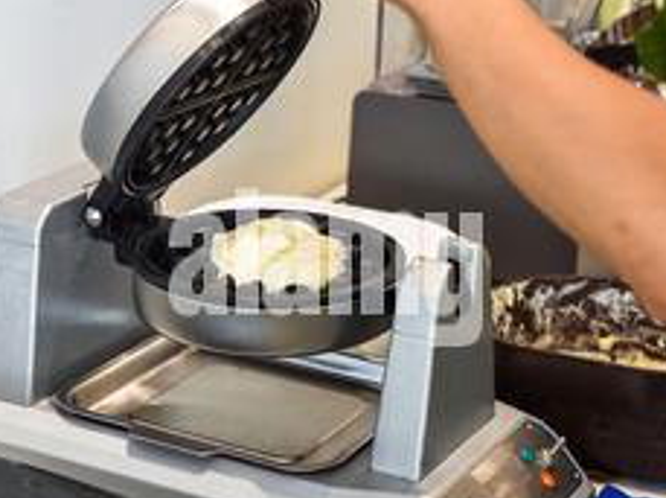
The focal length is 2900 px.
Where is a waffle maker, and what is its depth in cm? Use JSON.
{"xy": [257, 371], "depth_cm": 208.4}
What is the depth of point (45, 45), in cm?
222.7
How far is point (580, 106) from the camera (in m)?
1.776
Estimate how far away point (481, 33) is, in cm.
180.2
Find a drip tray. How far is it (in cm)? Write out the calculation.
Position in the image: (228, 409)
Endpoints: (68, 388), (373, 429)
Apparent size = sqrt((373 - 68)^2 + (429 - 388)^2) = 308 px
Actual size: about 21.4 cm
Depth = focal length * actual size / apparent size = 2900 * 21.4 / 308 = 201.5 cm
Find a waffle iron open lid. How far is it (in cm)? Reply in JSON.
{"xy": [196, 80], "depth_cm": 187.6}
